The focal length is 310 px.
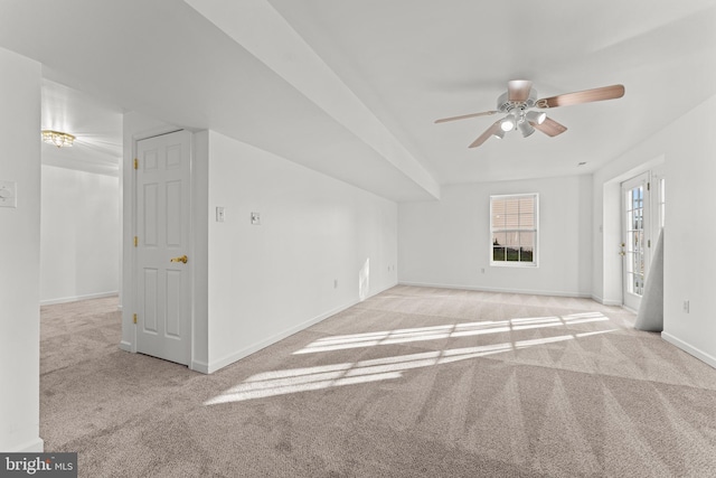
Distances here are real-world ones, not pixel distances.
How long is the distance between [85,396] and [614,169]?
292 inches

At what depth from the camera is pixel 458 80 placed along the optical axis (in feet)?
8.74

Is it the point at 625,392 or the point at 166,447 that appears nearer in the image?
the point at 166,447

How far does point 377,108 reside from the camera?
3234 millimetres

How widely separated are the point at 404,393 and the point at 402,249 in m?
6.00

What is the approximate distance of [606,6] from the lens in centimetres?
180

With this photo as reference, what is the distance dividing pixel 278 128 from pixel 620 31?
101 inches

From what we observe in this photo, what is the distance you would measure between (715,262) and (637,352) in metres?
1.12

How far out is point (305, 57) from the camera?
217 centimetres

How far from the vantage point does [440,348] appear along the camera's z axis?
3443 mm

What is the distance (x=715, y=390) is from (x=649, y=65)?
2.59m

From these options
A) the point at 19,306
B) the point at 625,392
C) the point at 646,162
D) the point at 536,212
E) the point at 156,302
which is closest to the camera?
the point at 19,306

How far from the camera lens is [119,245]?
6.77m

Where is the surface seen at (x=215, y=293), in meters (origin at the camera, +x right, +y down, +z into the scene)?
(-1.32, 0.51, 2.91)

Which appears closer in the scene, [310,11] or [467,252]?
[310,11]

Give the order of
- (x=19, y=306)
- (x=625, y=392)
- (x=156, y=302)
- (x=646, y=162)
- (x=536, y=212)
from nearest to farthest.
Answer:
(x=19, y=306) → (x=625, y=392) → (x=156, y=302) → (x=646, y=162) → (x=536, y=212)

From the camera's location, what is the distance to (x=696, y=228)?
3.21 m

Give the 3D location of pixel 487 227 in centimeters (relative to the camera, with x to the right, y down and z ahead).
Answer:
(303, -26, 736)

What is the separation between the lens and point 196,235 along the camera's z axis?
9.56 ft

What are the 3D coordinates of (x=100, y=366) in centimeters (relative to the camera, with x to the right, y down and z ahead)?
(-241, 119, 293)

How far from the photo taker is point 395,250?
8.18 meters

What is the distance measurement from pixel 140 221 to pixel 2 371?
76.2 inches

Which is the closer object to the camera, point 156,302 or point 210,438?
point 210,438
